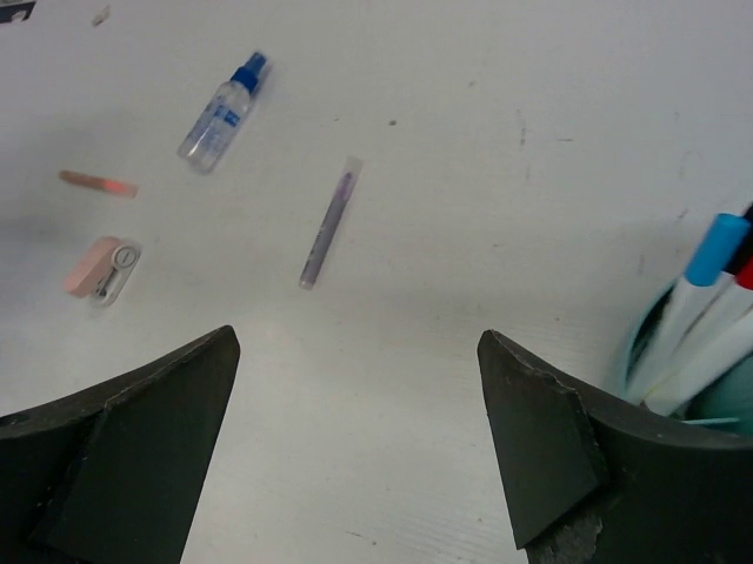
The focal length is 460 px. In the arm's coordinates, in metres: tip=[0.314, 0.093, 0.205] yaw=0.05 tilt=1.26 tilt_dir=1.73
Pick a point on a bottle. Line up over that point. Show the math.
Bottle: at (220, 120)
Spot straight below the gripper: (454, 404)
Offset right in the image ≈ -0.208 m
Offset up in the image ≈ 0.272 m
Image right, in the arm's axes = (cos(yaw), sin(yaw)) = (cos(0.05), sin(0.05)) = (0.999, 0.050)
Image up, in the arm's axes = (-sin(yaw), cos(yaw)) = (-0.050, 0.999)
Move = offset right · image right + offset up · image up = -0.208 · (0.999, 0.050) + 0.272 · (-0.050, 0.999) = (-0.221, 0.261) m
Goal = tip + move = (0.314, 0.093) + (-0.221, 0.261) = (0.093, 0.354) m
Distance to move = √((-0.221)² + 0.261²) = 0.342 m
Lined up before the move (within 0.02 m)? 0.342 ≥ 0.02, so no
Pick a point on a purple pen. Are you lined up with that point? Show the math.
Purple pen: at (354, 165)
Spot straight below the gripper: (454, 404)
Offset right in the image ≈ -0.075 m
Offset up in the image ≈ 0.205 m
Image right, in the arm's axes = (cos(yaw), sin(yaw)) = (cos(0.05), sin(0.05)) = (0.999, 0.050)
Image up, in the arm's axes = (-sin(yaw), cos(yaw)) = (-0.050, 0.999)
Move = offset right · image right + offset up · image up = -0.075 · (0.999, 0.050) + 0.205 · (-0.050, 0.999) = (-0.085, 0.201) m
Goal = tip + move = (0.314, 0.093) + (-0.085, 0.201) = (0.229, 0.294) m
Distance to move = √((-0.085)² + 0.201²) = 0.218 m
Lined up (within 0.02 m)? 0.218 ≥ 0.02, so no
